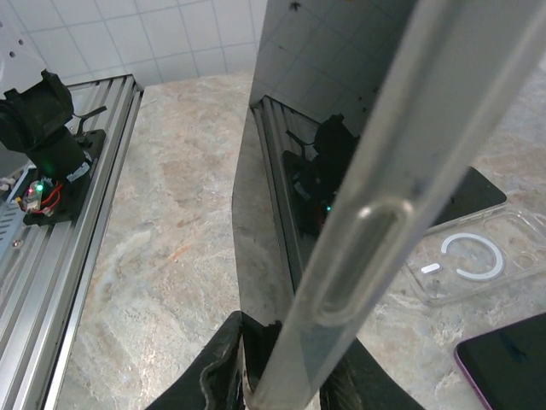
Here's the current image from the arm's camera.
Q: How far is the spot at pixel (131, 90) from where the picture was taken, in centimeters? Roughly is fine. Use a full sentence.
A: The estimated depth of the spot at pixel (131, 90) from the camera is 69 centimeters.
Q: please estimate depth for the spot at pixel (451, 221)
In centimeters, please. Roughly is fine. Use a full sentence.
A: From the viewpoint of this photo, the spot at pixel (451, 221) is 35 centimeters away.
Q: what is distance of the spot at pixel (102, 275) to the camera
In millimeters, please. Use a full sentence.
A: From where the picture was taken, the spot at pixel (102, 275) is about 364 millimeters away.
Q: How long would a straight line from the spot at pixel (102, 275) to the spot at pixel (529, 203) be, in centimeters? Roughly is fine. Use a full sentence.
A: The actual distance between the spot at pixel (102, 275) and the spot at pixel (529, 203) is close to 48 centimeters.
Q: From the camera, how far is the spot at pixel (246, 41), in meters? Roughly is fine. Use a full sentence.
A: Measured from the camera, the spot at pixel (246, 41) is 0.70 meters away.
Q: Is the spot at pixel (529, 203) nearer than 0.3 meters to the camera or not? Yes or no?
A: No
